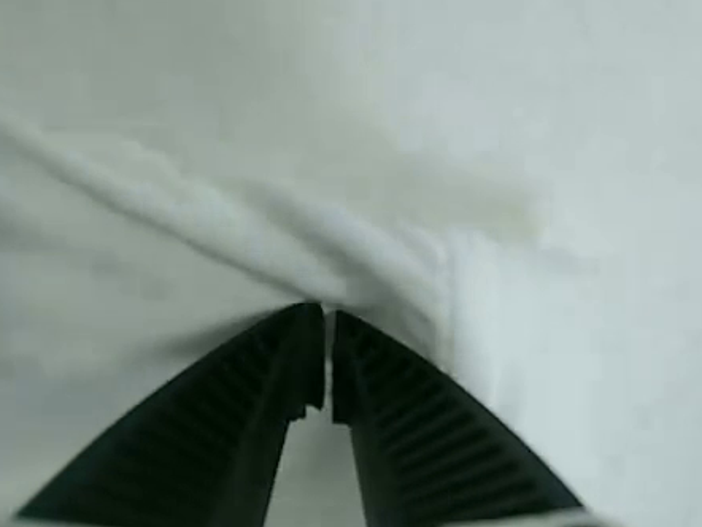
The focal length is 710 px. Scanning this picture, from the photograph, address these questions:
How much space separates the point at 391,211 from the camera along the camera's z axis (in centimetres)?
12.4

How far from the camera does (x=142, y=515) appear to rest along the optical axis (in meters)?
0.086

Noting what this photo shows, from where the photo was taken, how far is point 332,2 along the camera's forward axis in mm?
114

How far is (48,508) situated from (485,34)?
0.304 ft

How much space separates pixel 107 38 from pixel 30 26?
12mm

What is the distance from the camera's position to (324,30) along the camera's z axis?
115mm

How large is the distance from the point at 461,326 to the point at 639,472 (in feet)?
0.160

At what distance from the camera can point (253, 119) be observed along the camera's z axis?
120 mm

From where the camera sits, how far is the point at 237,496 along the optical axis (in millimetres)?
93

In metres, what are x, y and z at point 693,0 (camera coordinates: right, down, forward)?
(0.056, -0.043, 0.115)

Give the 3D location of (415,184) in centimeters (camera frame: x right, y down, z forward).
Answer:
(1.1, -1.4, 12.4)

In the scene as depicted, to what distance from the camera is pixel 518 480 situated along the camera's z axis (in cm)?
9.2

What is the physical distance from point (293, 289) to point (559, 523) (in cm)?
6.4

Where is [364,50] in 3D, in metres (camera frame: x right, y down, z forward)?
(0.002, -0.035, 0.116)

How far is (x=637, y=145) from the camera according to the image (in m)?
0.122

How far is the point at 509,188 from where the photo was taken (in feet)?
0.407

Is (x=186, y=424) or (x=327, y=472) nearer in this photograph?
(x=186, y=424)

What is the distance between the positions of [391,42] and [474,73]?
1.5cm

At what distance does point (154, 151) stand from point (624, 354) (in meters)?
0.093

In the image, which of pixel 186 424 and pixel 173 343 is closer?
pixel 186 424

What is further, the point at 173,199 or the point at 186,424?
the point at 173,199
